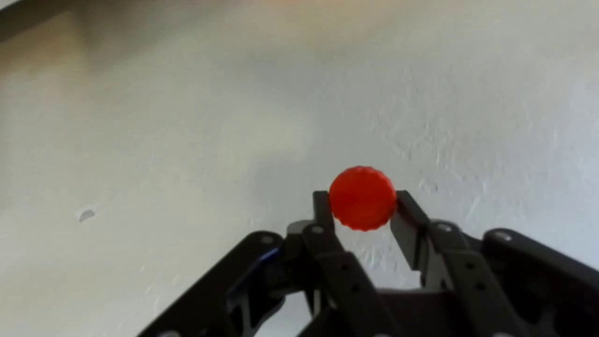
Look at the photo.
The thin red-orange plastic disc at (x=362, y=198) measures 3 centimeters across.
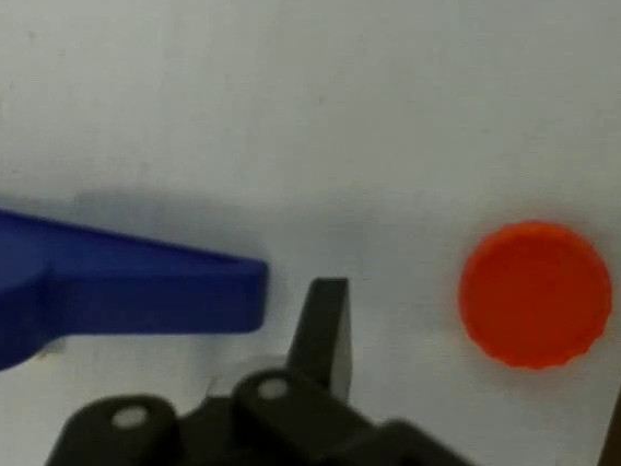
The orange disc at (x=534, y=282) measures 3 centimeters across.
